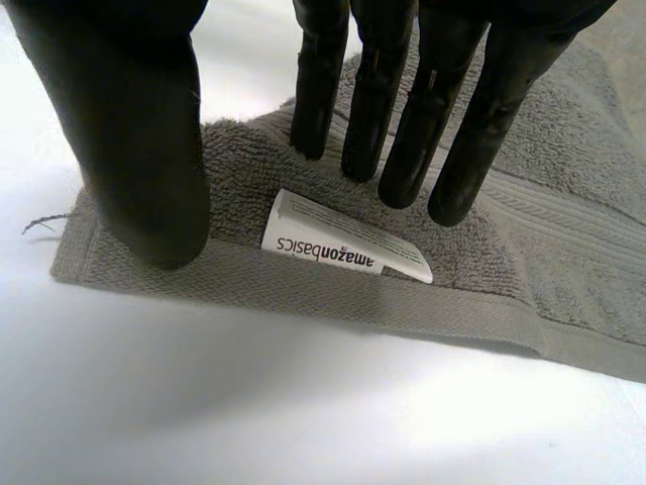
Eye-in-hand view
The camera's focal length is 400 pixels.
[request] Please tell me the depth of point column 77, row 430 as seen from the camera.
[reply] about 0.105 m
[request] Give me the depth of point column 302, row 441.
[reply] about 0.124 m
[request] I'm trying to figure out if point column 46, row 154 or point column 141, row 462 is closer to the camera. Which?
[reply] point column 141, row 462
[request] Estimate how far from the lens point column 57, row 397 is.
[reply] about 0.107 m
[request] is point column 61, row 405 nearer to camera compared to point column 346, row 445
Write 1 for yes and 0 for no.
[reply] 1
